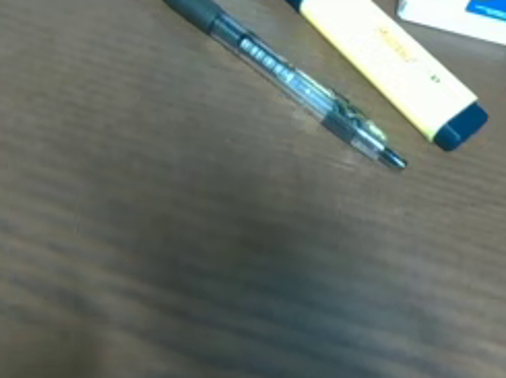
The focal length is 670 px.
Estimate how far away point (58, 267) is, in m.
0.199
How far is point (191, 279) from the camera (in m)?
0.205
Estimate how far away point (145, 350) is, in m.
0.191
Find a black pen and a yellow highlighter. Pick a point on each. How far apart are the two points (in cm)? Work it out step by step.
Black pen: at (193, 5), depth ≈ 25.5 cm
Yellow highlighter: at (385, 52), depth ≈ 25.5 cm
Difference across the image ≈ 7.5 cm
Depth difference = 25.5 - 25.5 = 0.0 cm
Straight-line distance = √(difference across the image² + depth difference²) = √(7.5² + 0.0²) = 7.5 cm
